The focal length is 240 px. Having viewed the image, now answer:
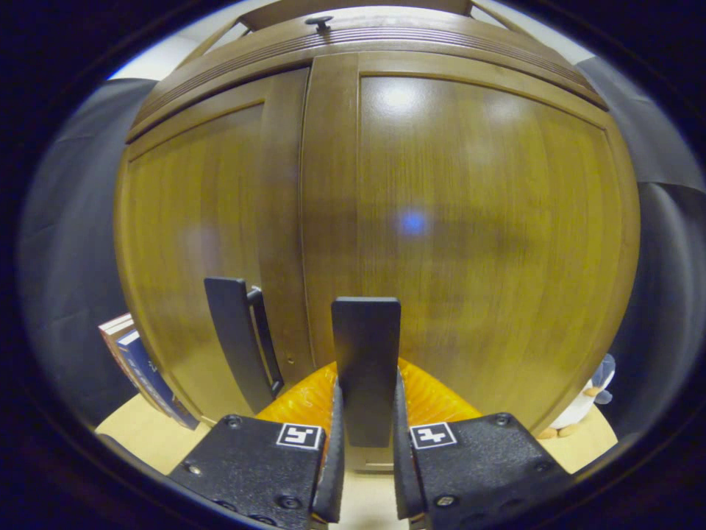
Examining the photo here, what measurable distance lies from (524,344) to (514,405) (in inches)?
3.85

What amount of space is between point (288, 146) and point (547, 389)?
343 mm

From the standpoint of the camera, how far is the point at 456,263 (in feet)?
0.460

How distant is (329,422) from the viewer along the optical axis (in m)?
0.078

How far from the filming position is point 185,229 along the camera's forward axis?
174 millimetres

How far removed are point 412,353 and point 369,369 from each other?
6.1cm

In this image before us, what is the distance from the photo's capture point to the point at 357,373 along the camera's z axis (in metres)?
0.113

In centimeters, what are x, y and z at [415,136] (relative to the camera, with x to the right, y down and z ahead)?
(3.8, -9.2, 12.5)

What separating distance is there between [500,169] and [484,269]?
77 mm

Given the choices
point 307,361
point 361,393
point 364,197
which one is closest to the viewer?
point 361,393

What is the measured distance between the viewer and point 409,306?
0.498 ft

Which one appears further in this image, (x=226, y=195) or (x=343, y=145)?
(x=226, y=195)

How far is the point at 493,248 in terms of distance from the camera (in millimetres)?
133

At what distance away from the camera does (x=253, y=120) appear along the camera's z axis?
0.141 metres

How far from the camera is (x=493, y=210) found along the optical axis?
12.8 centimetres

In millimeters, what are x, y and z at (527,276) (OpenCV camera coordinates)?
(122, 8, 132)

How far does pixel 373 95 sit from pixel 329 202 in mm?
93

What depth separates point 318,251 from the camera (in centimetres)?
15.2

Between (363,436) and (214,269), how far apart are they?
189mm

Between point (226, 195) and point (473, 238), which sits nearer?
point (473, 238)

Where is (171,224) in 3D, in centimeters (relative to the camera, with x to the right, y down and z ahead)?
(-17.6, -4.5, 17.5)

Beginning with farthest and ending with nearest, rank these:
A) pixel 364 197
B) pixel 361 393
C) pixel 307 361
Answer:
1. pixel 307 361
2. pixel 364 197
3. pixel 361 393

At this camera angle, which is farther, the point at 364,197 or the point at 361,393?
the point at 364,197
